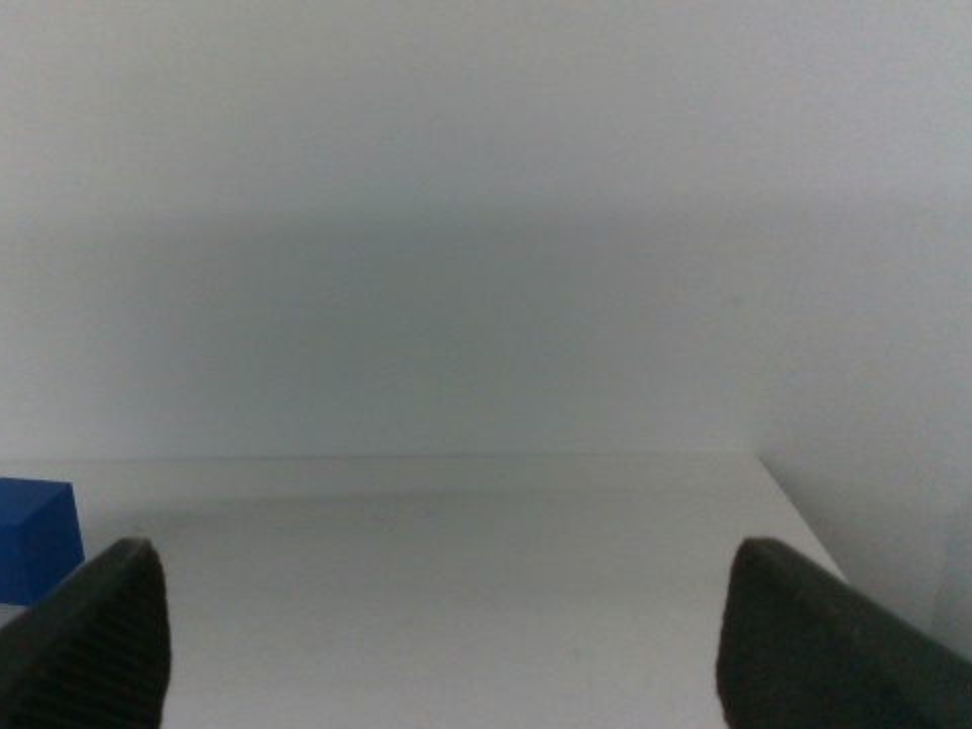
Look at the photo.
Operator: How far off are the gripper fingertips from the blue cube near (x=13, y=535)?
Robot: 0.418 m.
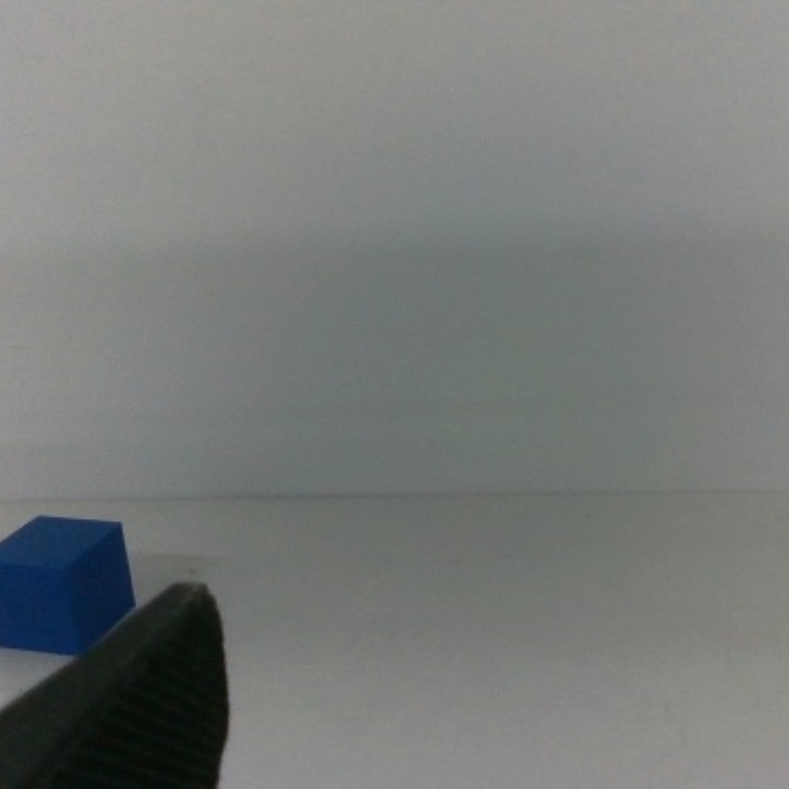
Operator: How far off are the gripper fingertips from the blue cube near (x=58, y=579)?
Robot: 0.419 m.
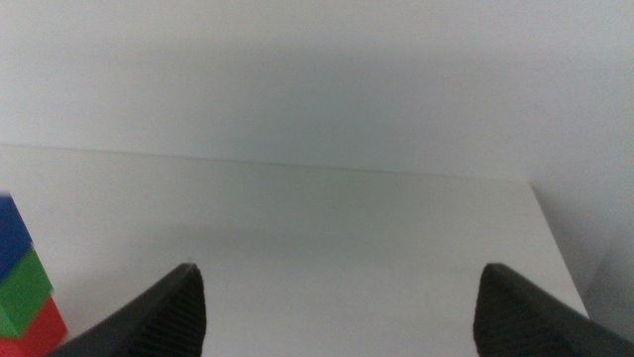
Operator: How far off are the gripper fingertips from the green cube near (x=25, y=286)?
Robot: 0.319 m.
